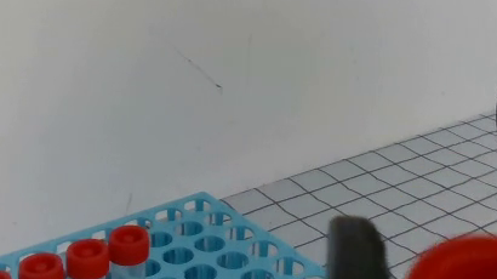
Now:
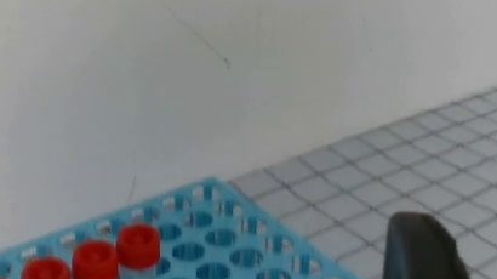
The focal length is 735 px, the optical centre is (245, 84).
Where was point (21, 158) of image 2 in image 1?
[22, 170]
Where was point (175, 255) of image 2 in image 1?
[165, 259]
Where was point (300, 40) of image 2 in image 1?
[287, 63]
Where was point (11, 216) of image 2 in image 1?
[12, 226]
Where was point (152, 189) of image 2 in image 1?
[146, 204]
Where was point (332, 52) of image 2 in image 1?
[319, 76]
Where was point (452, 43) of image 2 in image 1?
[437, 69]
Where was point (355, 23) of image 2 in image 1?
[341, 48]
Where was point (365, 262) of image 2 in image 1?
hidden
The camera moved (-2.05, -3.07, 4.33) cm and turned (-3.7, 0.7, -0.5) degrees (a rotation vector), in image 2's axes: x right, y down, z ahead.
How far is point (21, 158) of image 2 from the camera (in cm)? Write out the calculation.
In image 1: (22, 170)
Lens distortion: small
Corrected for the turn = (22, 170) rotated by (3.7, -0.7, 0.5) degrees = (13, 120)
Shift in y = 120 - 158 = -38 px
Pixels from centre = 120 - 84 = 36 px
Depth = (focal length · move down - pixels from centre · move ahead) / shift = (735 · (-3.07) - 36 · 4.33) / (-38) = (-2256.45 - 155.88) / (-38) = -2412.33 / (-38) = 63.5 cm
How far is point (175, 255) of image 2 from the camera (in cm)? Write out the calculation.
In image 1: (165, 259)
Lens distortion: small
Corrected for the turn = (165, 259) rotated by (3.7, -0.7, 0.5) degrees = (156, 209)
Shift in y = 209 - 255 = -46 px
Pixels from centre = 209 - 84 = 125 px
Depth = (focal length · move down - pixels from centre · move ahead) / shift = (735 · (-3.07) - 125 · 4.33) / (-46) = (-2256.45 - 541.25) / (-46) = -2797.7 / (-46) = 60.8 cm
